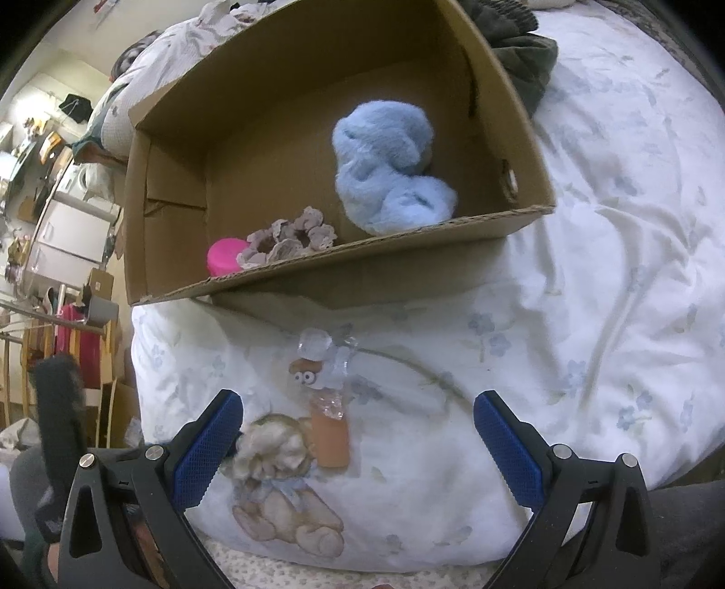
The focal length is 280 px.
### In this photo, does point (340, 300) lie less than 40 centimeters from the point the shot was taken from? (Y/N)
Y

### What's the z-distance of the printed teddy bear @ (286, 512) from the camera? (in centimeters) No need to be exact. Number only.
18

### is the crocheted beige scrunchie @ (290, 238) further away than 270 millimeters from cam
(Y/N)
N

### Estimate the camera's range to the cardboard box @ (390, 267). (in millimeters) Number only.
187

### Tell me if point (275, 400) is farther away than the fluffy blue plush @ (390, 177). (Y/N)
Y

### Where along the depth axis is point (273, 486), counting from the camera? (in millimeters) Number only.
185

